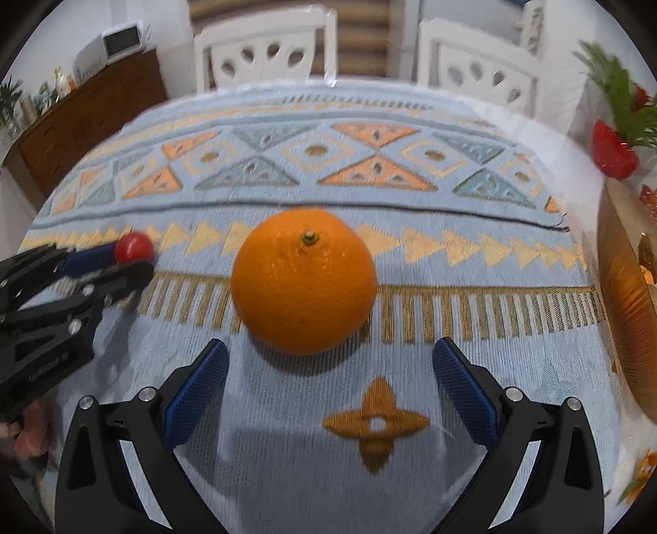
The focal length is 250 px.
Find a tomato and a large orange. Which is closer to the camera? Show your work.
Tomato: at (133, 247), depth: about 12.1 cm
Large orange: at (304, 275), depth: about 7.7 cm
Comparison: 7.7 < 12.1
Closer: large orange
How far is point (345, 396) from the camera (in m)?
0.10
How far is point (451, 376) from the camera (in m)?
0.09
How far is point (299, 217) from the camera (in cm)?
9.1
